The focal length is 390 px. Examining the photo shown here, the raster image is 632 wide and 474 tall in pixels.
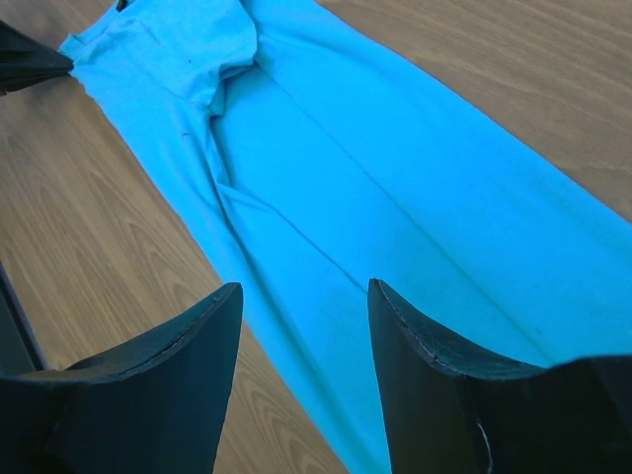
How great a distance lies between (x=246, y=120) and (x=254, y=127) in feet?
0.040

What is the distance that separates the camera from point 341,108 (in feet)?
1.027

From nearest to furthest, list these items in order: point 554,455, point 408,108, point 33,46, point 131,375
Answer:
point 554,455
point 131,375
point 408,108
point 33,46

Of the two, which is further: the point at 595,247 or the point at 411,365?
the point at 595,247

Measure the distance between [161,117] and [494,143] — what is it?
0.307 metres

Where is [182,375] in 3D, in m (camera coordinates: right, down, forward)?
(-0.030, 0.030, 0.084)

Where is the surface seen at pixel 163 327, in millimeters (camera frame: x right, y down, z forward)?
(-40, 22, 100)

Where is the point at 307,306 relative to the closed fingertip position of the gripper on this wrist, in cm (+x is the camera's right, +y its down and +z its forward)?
(-0.3, 3.2, 15.2)

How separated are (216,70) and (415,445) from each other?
34.8 centimetres

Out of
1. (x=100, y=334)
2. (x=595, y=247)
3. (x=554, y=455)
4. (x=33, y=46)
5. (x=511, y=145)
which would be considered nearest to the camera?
(x=554, y=455)

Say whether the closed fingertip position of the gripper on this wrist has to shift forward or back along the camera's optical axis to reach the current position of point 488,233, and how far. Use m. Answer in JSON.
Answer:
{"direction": "forward", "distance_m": 0.105}

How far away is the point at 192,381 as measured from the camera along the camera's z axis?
0.090 m

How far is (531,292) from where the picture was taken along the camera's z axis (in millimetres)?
239

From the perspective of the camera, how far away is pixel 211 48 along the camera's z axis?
0.369 m

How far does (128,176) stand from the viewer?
0.413 meters

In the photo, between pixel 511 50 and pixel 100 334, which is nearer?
pixel 511 50

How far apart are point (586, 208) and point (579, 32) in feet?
0.387

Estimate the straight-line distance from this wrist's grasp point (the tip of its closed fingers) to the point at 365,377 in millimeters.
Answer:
154

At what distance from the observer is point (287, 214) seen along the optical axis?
32.1 centimetres

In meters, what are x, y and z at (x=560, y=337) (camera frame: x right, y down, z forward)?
(0.144, 0.058, 0.229)

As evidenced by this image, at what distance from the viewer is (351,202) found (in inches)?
11.78

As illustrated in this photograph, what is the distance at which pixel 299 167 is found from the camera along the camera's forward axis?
0.323 m

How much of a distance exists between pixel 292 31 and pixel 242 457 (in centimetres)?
36.2

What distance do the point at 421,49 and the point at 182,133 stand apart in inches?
8.72

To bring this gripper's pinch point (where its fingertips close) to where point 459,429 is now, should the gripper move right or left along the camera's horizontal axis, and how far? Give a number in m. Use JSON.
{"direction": "right", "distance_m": 0.026}

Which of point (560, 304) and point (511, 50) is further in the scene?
point (511, 50)

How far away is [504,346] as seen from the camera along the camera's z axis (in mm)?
242
